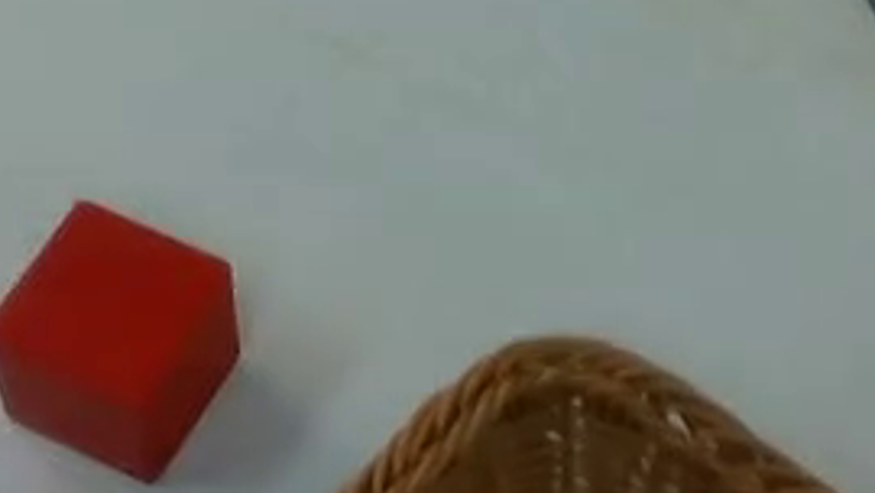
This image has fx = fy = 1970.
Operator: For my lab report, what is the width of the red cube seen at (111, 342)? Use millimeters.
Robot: Roughly 61mm.
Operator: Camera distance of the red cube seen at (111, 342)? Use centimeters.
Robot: About 51.1cm from the camera.
